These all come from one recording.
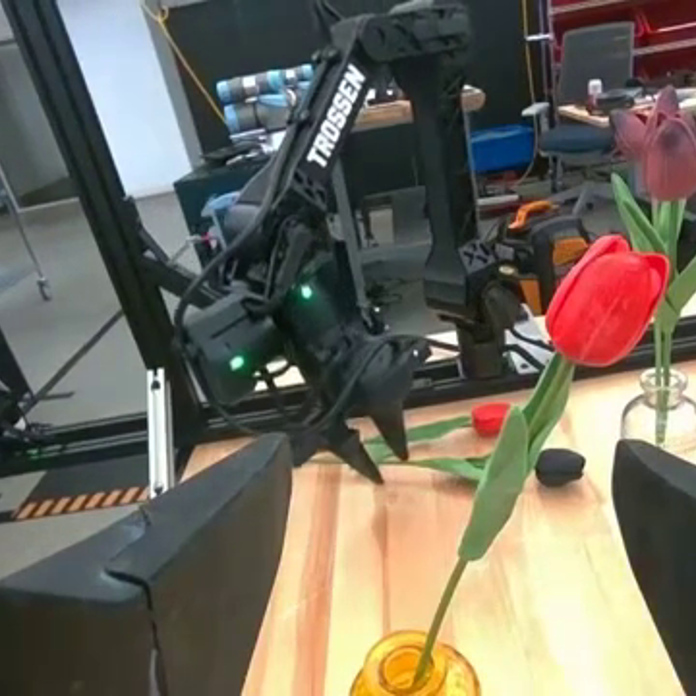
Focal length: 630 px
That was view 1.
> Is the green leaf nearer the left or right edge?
right
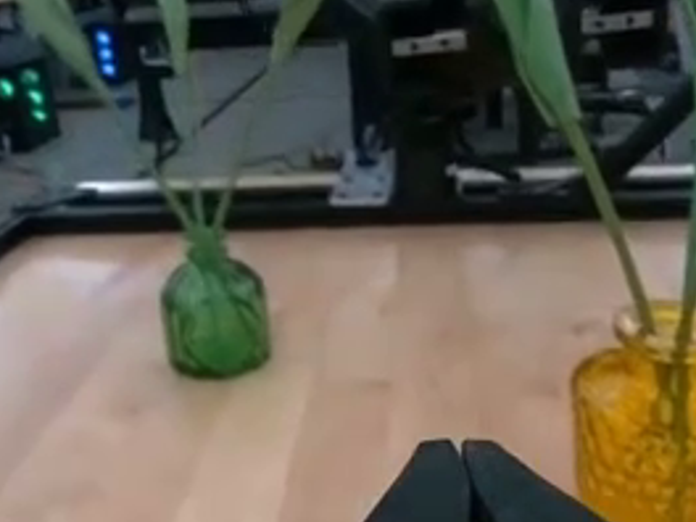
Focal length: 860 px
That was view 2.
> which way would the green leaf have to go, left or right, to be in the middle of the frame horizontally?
right
